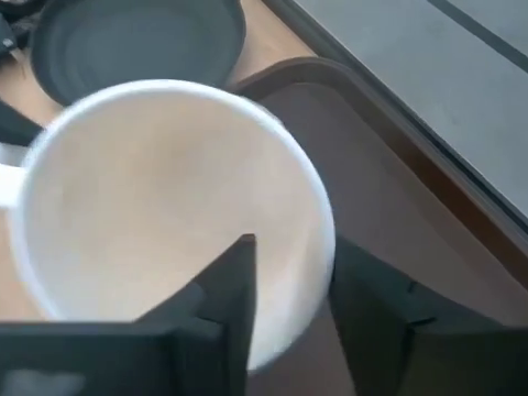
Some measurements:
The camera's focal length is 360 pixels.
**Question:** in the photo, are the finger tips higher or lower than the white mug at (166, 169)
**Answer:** Lower.

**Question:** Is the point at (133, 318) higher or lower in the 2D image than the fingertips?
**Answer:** Lower.

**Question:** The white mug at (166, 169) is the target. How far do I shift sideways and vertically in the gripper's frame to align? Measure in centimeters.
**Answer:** left 3.9 and up 2.3

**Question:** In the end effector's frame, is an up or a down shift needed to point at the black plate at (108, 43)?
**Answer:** up

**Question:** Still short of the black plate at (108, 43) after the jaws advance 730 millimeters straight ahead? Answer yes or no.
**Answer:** No.

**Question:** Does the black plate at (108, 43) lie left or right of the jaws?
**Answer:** left

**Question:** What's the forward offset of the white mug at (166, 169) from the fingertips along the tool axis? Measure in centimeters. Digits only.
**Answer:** 1.5

